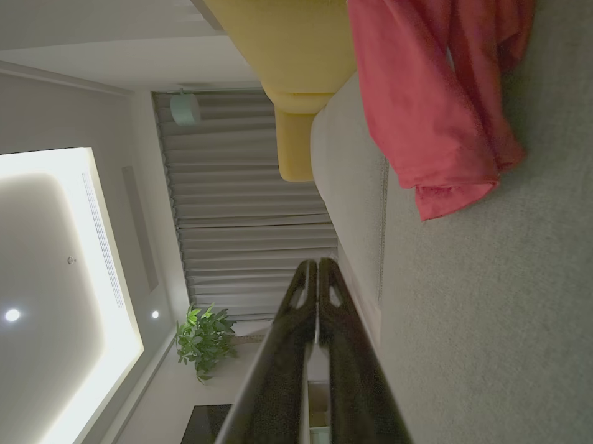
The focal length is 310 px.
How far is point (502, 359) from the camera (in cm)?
16.9
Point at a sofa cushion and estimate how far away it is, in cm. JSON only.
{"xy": [356, 168], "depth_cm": 66.2}
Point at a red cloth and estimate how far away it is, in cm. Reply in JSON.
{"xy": [440, 129], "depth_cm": 15.4}
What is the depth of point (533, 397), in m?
0.15
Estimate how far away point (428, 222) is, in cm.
25.4
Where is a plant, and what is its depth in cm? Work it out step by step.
Location: (205, 334)
Edge pixels: (176, 346), (231, 341)
Size in pixels = √((231 - 176)² + (346 - 341)²) = 55 px
Physical size ≈ 59.0 cm
Depth = focal length × physical size / size in pixels = 310 × 59.0 / 55 = 332.5 cm
